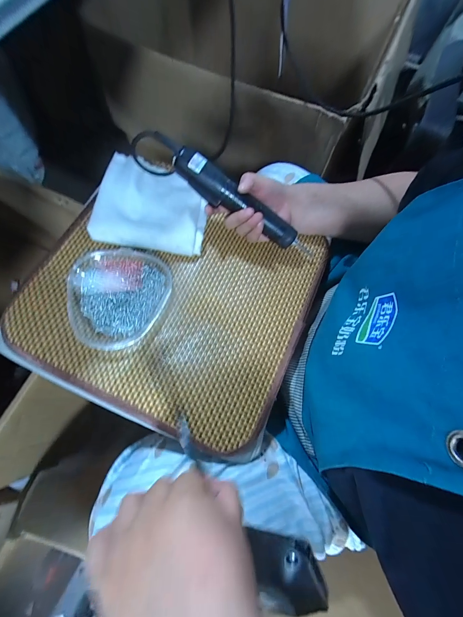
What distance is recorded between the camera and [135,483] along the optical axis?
0.326 metres

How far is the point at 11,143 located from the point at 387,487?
121.1cm

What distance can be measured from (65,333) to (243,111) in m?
0.503

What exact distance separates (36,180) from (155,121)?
56.6cm

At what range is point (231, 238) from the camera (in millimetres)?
428

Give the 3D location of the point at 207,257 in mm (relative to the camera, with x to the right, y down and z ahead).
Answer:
(-37, -80, 414)

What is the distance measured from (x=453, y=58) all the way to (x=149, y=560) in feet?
2.676

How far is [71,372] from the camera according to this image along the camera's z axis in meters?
0.345

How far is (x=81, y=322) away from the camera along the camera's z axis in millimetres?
370

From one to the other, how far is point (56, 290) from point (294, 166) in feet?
1.482

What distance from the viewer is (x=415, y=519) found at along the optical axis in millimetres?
182

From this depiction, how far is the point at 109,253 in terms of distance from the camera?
0.400 meters

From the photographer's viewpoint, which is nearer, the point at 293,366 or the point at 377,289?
the point at 377,289

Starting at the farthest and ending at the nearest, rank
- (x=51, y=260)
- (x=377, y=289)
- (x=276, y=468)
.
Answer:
(x=51, y=260)
(x=276, y=468)
(x=377, y=289)

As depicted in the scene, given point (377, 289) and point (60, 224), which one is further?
point (60, 224)

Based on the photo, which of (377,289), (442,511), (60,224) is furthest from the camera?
(60,224)

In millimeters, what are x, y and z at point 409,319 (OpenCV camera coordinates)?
(163, 10, 243)

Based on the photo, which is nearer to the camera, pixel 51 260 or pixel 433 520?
pixel 433 520

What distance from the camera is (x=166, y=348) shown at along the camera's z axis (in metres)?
0.369

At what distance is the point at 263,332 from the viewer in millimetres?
383

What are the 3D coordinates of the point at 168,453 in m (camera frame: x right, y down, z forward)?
(-0.083, 0.191, 0.350)

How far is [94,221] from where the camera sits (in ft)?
1.317

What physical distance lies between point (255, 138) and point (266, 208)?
1.063 feet
